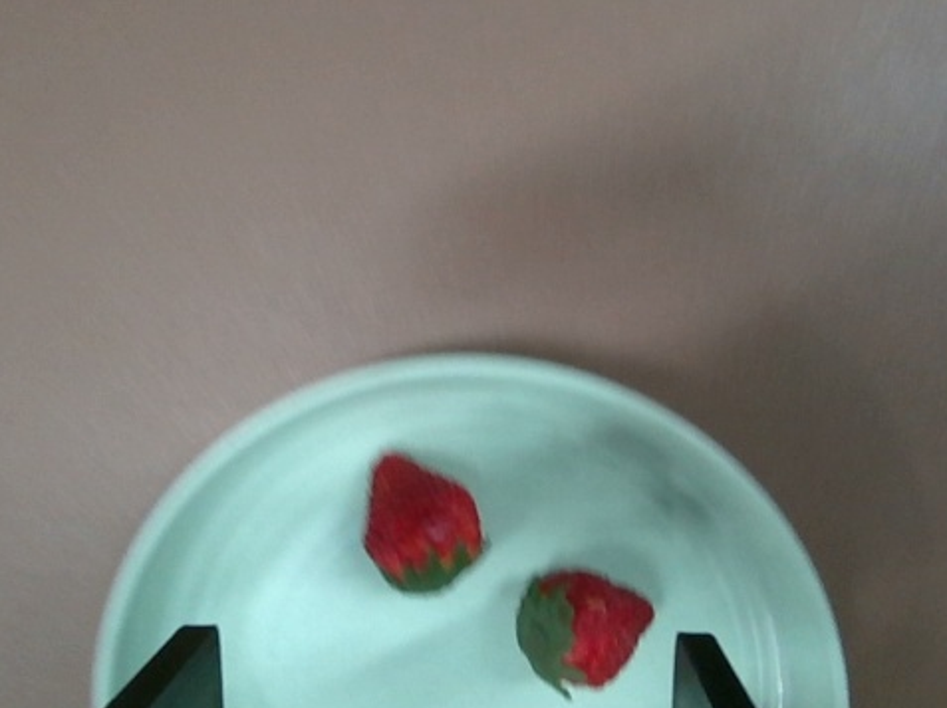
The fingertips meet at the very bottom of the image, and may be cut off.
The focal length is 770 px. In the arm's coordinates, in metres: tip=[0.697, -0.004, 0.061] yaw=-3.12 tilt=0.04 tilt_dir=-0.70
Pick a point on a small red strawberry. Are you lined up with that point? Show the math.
Small red strawberry: at (423, 536)
Where the gripper would land: (469, 591)
Gap right in the picture ≈ -0.010 m
Gap up in the picture ≈ 0.022 m
Picture right, in the arm's axes = (cos(yaw), sin(yaw)) = (cos(-3.12), sin(-3.12)) = (-1.000, -0.022)
Picture up, in the arm's axes = (-sin(yaw), cos(yaw)) = (0.022, -1.000)
Move = gap right * picture right + gap up * picture up = -0.010 * (-1.000, -0.022) + 0.022 * (0.022, -1.000) = (0.010, -0.022) m
Goal = tip + move = (0.697, -0.004) + (0.010, -0.022) = (0.707, -0.026) m
Length of the move = sqrt(0.010^2 + (-0.022)^2) = 0.024 m
Lined up (within 0.02 m)? 0.024 >= 0.02, so no
